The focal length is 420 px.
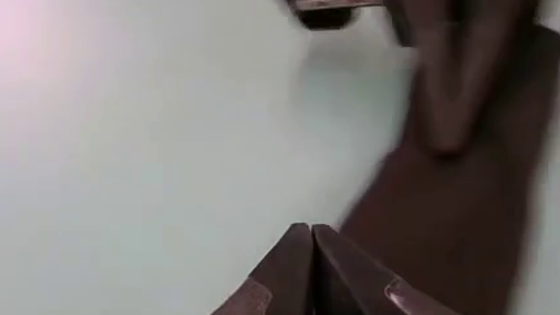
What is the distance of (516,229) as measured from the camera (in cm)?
19.8

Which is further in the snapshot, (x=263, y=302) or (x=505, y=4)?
(x=505, y=4)

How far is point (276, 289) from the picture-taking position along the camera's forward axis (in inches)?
2.72

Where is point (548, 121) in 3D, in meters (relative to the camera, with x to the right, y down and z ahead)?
(0.134, -0.018, 0.212)

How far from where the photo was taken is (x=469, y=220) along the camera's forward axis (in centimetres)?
19.7

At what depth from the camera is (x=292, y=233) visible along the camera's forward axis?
99 millimetres

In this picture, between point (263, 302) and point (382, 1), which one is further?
point (382, 1)

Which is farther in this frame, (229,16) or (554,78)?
(229,16)

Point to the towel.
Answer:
[462, 199]

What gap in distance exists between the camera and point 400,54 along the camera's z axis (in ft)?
0.826

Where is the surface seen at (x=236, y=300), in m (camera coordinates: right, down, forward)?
(-0.007, 0.023, 0.066)

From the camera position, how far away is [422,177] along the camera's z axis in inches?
8.09

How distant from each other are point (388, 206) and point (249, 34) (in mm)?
158

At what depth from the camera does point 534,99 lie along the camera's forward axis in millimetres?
215

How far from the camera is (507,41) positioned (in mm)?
180

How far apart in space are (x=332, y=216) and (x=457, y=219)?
5.8 centimetres

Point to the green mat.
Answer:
(85, 156)

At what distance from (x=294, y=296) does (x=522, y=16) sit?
17.7 cm
